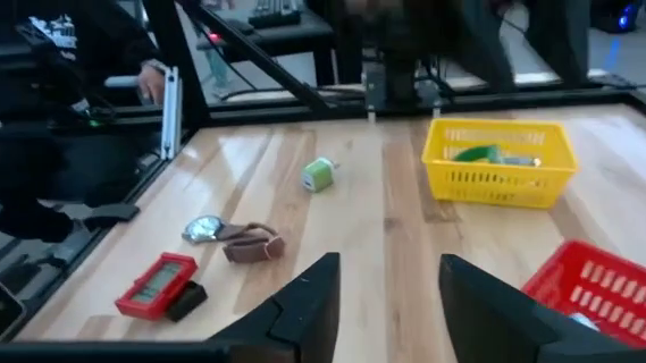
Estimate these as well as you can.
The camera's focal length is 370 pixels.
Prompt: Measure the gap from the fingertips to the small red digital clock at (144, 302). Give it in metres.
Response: 0.273 metres.

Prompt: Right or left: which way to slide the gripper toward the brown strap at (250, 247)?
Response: Left.

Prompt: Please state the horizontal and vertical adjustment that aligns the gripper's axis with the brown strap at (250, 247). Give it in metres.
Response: 0.112 metres to the left / 0.107 metres down.

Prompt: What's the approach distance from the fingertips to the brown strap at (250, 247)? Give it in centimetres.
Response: 22.1 centimetres.

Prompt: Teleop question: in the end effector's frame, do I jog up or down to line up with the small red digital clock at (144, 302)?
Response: Down.

